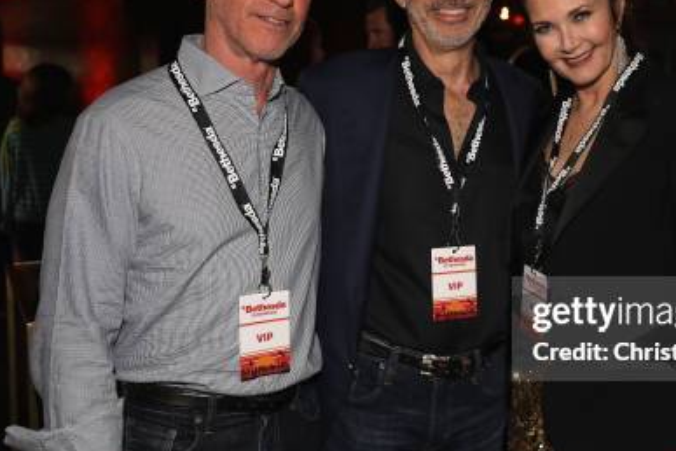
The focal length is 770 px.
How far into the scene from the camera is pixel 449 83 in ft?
6.63

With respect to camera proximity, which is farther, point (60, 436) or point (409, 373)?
point (409, 373)

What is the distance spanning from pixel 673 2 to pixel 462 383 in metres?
8.44

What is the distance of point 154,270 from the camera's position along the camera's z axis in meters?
1.53

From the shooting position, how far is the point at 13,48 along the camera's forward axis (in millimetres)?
12197

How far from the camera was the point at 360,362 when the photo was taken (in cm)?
188

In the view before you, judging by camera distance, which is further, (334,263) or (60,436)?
(334,263)

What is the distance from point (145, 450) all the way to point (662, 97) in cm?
120

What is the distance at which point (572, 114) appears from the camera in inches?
71.2

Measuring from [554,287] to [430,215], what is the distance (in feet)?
1.38

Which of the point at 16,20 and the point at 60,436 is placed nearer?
the point at 60,436

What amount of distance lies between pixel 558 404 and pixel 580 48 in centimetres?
75

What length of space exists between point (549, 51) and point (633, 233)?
44 cm

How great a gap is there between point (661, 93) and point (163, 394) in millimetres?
1121

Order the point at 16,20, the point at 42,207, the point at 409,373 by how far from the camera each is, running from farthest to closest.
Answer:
the point at 16,20 → the point at 42,207 → the point at 409,373

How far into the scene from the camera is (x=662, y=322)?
4.92 ft

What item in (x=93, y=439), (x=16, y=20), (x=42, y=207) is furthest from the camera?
(x=16, y=20)

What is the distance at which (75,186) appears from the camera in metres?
1.46

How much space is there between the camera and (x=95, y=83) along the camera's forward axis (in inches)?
450

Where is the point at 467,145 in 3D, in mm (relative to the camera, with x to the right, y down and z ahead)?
(327, -201, 1933)

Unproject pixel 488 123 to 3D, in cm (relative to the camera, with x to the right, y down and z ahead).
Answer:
(39, -26, 197)

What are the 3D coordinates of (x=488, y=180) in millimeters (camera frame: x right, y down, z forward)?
(375, -111, 1906)

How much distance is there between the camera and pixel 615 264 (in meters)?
1.49
